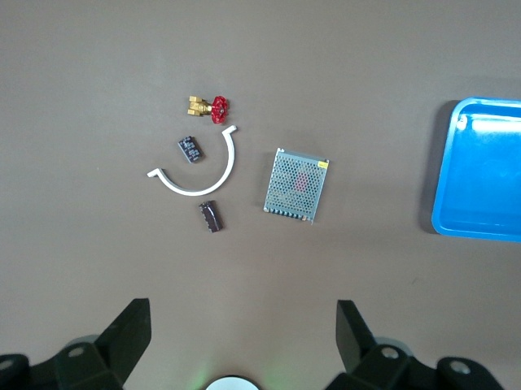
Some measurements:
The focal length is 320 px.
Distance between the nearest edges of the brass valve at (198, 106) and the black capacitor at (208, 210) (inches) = 6.0
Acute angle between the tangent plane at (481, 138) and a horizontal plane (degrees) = 0
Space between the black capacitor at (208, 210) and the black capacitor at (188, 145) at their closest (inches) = 3.3
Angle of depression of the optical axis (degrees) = 80
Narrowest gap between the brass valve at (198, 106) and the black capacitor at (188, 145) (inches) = 1.5
